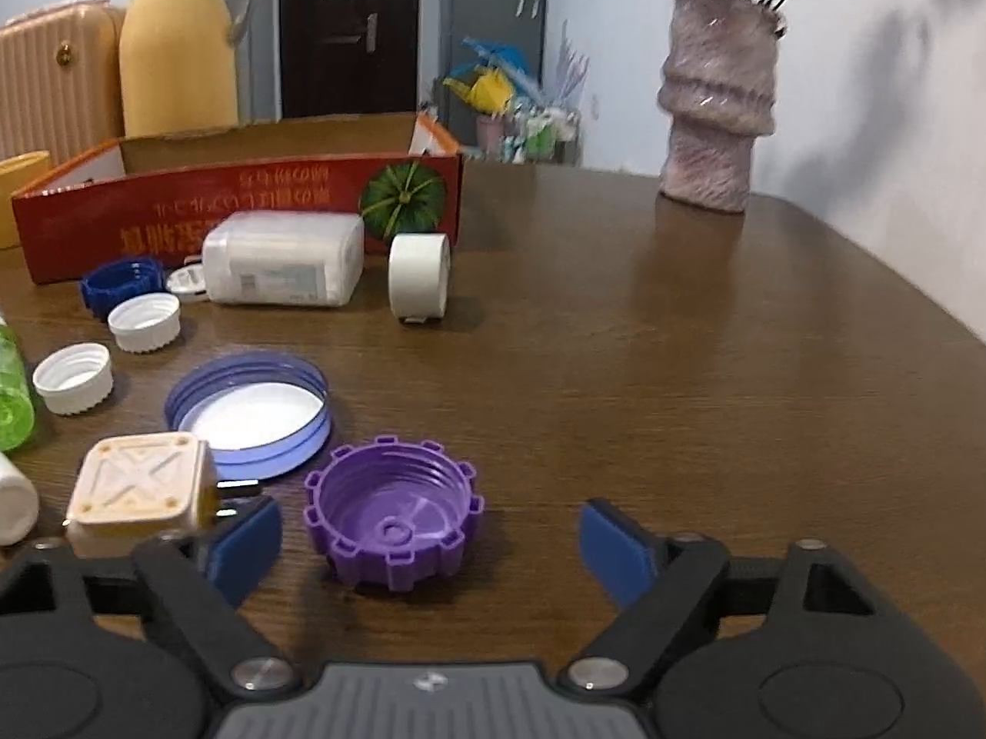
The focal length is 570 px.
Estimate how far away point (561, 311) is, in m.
0.33
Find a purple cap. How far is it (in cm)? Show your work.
Position in the image: (394, 524)
Edge pixels: (305, 505), (478, 523)
Span in the image = √((478 − 305)² + (523 − 505)²) = 174 px
Physical span ≈ 5.2 cm
Distance from the camera = focal length × physical span / span in the image = 570 × 5.2 / 174 = 17.0 cm
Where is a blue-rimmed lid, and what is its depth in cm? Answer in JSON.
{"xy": [248, 413], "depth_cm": 23.2}
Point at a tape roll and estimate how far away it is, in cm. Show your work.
Position in the image: (420, 278)
Edge pixels: (419, 234), (419, 324)
Span in the image = 324 − 234 = 90 px
Physical span ≈ 4.7 cm
Distance from the camera = focal length × physical span / span in the image = 570 × 4.7 / 90 = 29.8 cm
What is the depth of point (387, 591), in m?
0.16
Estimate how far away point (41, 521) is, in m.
0.17
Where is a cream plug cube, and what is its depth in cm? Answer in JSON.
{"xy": [143, 494], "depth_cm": 14.8}
